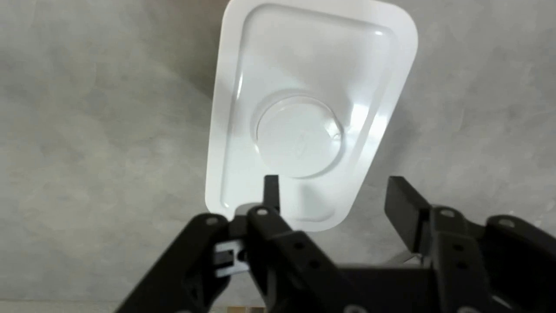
Width-wise, the round button at pixel (300, 137) comes in at 2 inches.
